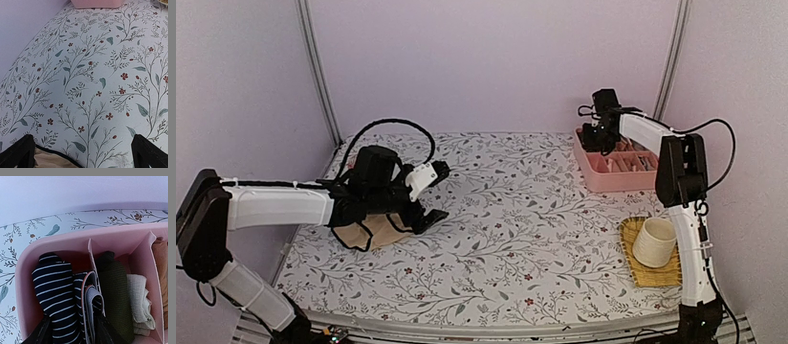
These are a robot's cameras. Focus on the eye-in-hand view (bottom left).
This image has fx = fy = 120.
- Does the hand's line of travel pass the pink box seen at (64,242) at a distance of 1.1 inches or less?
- no
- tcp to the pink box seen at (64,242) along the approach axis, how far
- 0.030 metres
